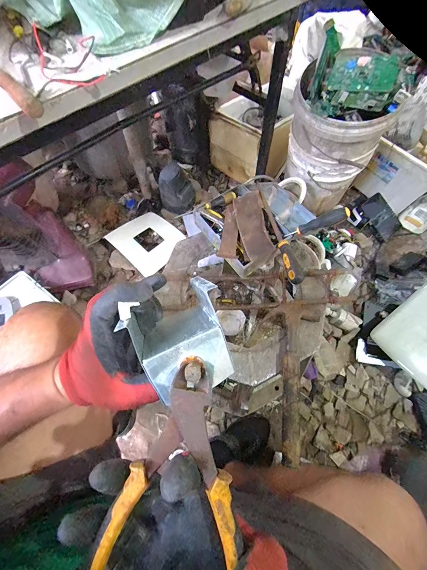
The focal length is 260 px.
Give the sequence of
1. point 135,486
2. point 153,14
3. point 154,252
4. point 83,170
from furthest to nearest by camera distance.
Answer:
point 83,170 → point 154,252 → point 153,14 → point 135,486

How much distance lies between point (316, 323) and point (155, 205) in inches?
35.09

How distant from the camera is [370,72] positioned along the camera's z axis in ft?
2.395

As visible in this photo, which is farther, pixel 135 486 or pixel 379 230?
pixel 379 230

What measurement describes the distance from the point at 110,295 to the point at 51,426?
0.241 metres

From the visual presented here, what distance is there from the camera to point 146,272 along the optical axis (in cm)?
105.7

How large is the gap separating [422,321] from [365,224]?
0.474 metres

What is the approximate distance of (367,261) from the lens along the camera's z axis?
108.1 cm

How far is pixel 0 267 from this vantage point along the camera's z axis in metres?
1.029

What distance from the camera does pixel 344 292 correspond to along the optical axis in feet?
3.085

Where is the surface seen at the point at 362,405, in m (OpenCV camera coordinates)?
(0.470, 0.381, 0.833)

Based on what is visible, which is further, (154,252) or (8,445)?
(154,252)

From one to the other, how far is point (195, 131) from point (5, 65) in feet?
2.853

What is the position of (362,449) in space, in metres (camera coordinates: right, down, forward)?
(0.432, 0.475, 0.763)

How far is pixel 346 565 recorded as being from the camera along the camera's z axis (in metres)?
0.361

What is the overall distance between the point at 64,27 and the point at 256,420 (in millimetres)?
998

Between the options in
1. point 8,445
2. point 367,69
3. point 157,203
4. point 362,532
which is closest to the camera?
point 8,445

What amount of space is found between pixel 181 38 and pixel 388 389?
1.053 metres

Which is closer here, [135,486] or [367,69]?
[135,486]

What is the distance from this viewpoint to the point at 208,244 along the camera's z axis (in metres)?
0.684

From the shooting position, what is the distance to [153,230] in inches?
43.66

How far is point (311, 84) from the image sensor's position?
2.404ft

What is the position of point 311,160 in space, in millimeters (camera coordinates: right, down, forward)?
(329, -419, 887)
